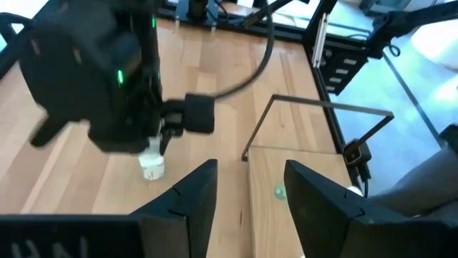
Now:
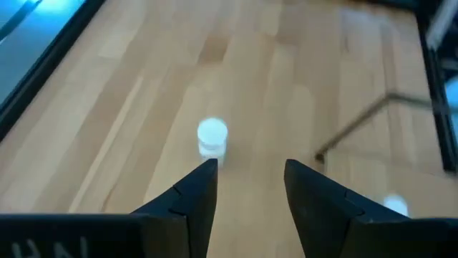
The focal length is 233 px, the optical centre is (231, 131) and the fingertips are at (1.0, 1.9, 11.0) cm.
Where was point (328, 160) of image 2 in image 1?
[250, 158]
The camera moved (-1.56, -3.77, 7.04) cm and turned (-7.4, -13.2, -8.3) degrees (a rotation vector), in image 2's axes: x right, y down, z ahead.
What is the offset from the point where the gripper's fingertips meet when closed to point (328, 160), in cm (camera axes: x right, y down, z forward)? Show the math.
In image 1: (250, 158)
Lens distortion: small
With the camera's turn undone = (250, 158) rotated by (7.4, 13.2, 8.3) degrees = (303, 135)
Parallax in x = 303 − 328 = -25 px
Pixels from centre = 303 − 231 = 72 px
Depth = (focal length × move right − pixels from centre × move ahead) / parallax = (233 × (-1.56) − 72 × 7.04) / (-25) = (-363.48 − 506.88) / (-25) = -870.36 / (-25) = 34.8 cm
Right of the camera ≈ 14.7 cm
Down from the camera ≈ 4.5 cm
Offset = (right, down, depth) − fingertips = (14.7, 4.5, 34.8) − (1.0, 1.9, 11.0) = (13.7, 2.6, 23.8) cm
Between the fingers? no
